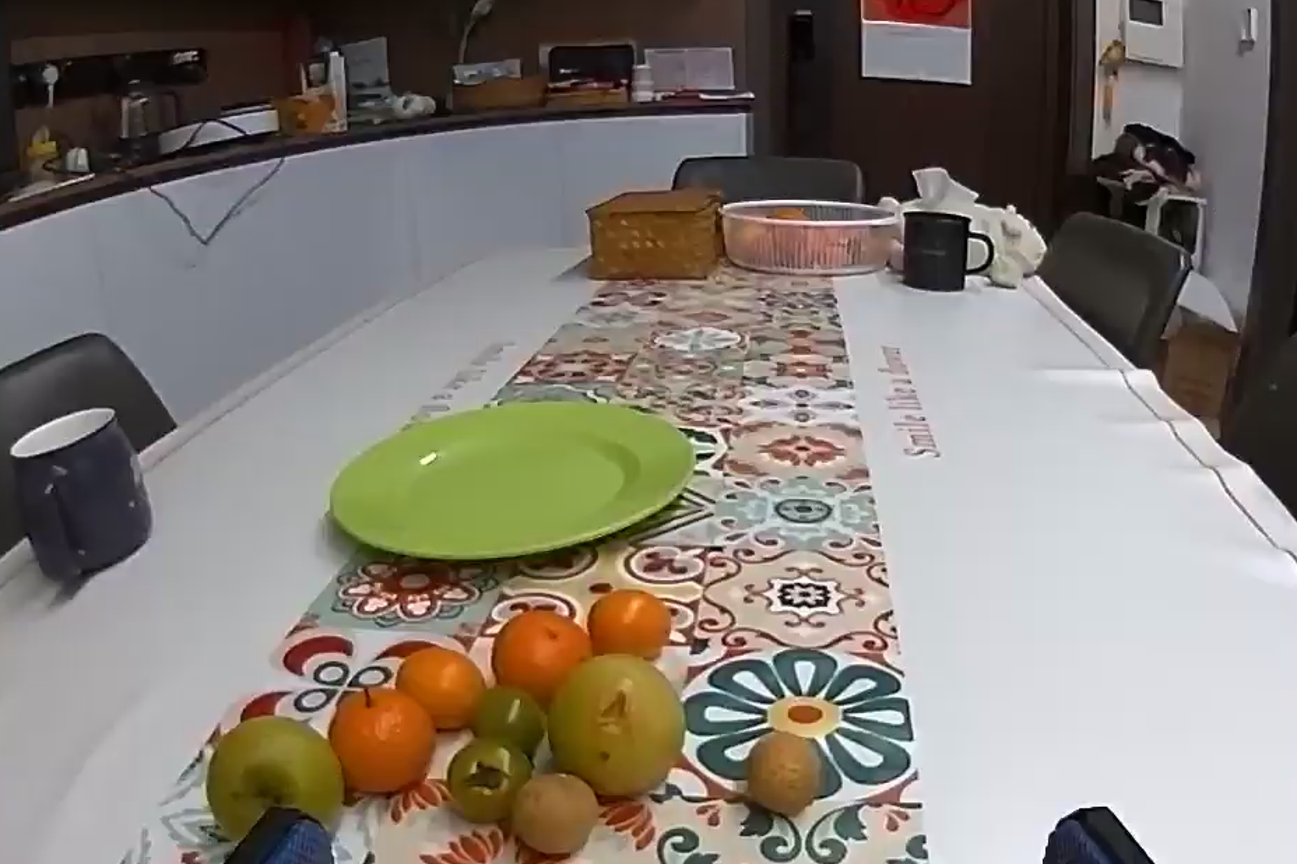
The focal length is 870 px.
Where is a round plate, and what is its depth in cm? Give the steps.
Pixel: (517, 480)
Endpoints: (330, 510), (691, 450)
Size in the image = √((691 − 330)² + (510 − 450)²) = 366 px
True size ≈ 21.7 cm
Distance from the camera = focal length × true size / size in the image = 870 × 21.7 / 366 = 51.6 cm
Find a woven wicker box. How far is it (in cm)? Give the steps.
Pixel: (642, 234)
Endpoints: (590, 234), (719, 234)
Size in the image = 719 − 590 = 129 px
True size ≈ 16.8 cm
Distance from the camera = focal length × true size / size in the image = 870 × 16.8 / 129 = 113.3 cm
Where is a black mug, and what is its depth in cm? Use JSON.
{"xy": [83, 498], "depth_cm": 42.5}
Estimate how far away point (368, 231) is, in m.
1.855
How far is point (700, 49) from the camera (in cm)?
205.0
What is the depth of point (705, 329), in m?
0.850
